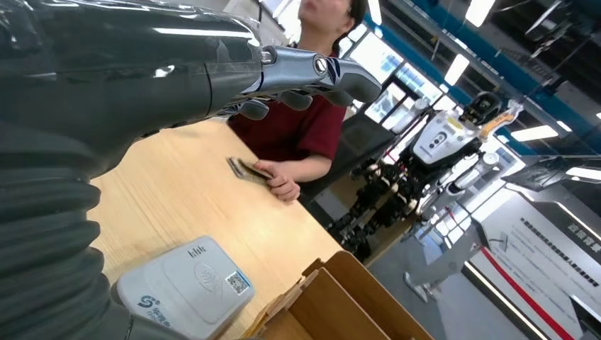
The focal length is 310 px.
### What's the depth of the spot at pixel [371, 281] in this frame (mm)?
272 mm

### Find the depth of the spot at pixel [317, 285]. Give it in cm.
25.4 cm

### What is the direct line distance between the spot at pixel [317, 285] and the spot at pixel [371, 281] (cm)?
5.2 cm

